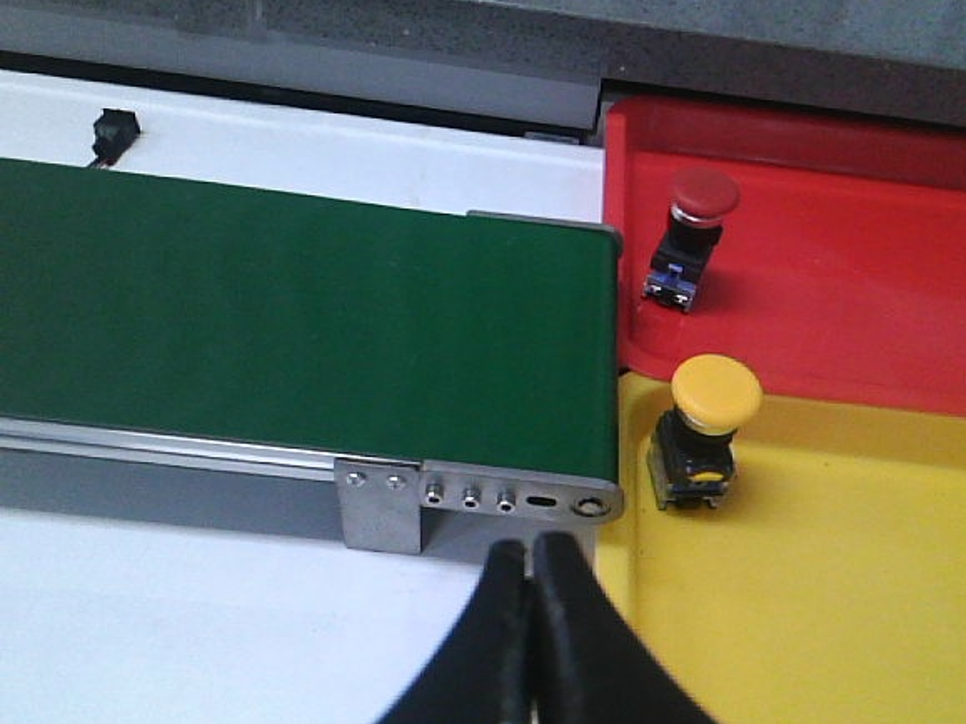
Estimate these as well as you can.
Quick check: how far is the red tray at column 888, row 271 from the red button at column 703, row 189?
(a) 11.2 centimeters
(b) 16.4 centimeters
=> b
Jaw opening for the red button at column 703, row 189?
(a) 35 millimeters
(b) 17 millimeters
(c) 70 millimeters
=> a
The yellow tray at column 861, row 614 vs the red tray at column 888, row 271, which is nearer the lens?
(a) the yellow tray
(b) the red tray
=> a
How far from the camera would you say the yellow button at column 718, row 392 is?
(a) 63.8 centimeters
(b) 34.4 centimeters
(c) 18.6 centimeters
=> b
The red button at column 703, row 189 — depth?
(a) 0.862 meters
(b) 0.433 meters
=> b
